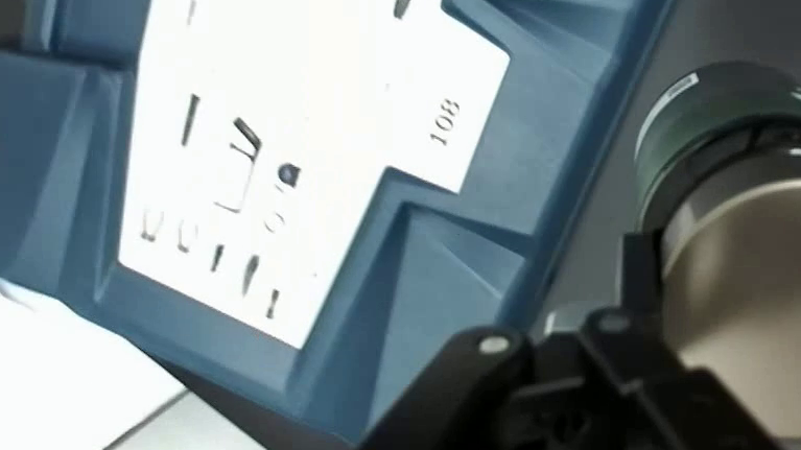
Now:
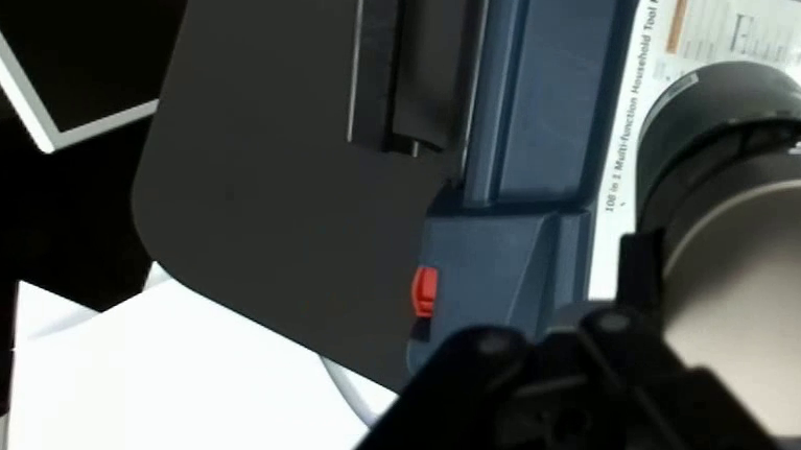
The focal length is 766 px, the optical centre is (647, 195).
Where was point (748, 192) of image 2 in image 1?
moved
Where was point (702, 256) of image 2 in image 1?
moved
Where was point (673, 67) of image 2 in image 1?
out of view
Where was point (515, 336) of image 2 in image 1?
on the gripper
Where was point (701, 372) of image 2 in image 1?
on the gripper
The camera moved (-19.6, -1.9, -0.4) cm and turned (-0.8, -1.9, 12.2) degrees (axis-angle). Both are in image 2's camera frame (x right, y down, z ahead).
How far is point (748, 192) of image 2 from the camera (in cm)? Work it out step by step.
Same point in image 1: it moved, so can't triangulate
Depth by eye ~ 14.2 cm
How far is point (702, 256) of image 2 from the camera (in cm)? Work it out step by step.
Same point in image 1: it moved, so can't triangulate
Depth by eye ~ 14.4 cm
